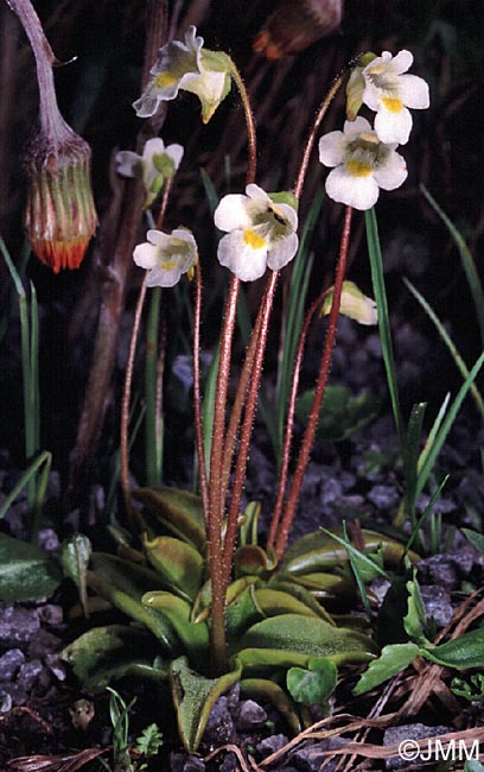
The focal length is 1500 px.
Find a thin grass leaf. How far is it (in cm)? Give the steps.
Pixel: (294, 316)
Edge pixels: (278, 461), (320, 188)
Span in pixels = √((320 − 278)² + (461 − 188)²) = 276 px
Real span ≈ 4.3 cm
Distance from the camera = focal length × real span ÷ span in pixels = 1500 × 4.3 ÷ 276 = 23.4 cm
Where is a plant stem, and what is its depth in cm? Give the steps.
Pixel: (218, 428)
Edge pixels: (214, 670), (233, 62)
Span in pixels = √((233 − 214)² + (670 − 62)²) = 608 px
Real span ≈ 8.0 cm
Distance from the camera = focal length × real span ÷ span in pixels = 1500 × 8.0 ÷ 608 = 19.7 cm
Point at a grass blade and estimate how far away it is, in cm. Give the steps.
Pixel: (383, 316)
Edge pixels: (369, 209), (402, 449)
Span in pixels = √((402 − 369)² + (449 − 209)²) = 242 px
Real span ≈ 3.4 cm
Distance from the camera = focal length × real span ÷ span in pixels = 1500 × 3.4 ÷ 242 = 21.1 cm
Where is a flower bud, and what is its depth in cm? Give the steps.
Pixel: (59, 198)
Edge pixels: (59, 116), (62, 267)
Span in pixels = √((62 − 59)² + (267 − 116)²) = 151 px
Real span ≈ 2.0 cm
Distance from the camera = focal length × real span ÷ span in pixels = 1500 × 2.0 ÷ 151 = 19.9 cm
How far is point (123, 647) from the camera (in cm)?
21.2
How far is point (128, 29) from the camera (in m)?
0.275
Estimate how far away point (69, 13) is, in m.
0.265
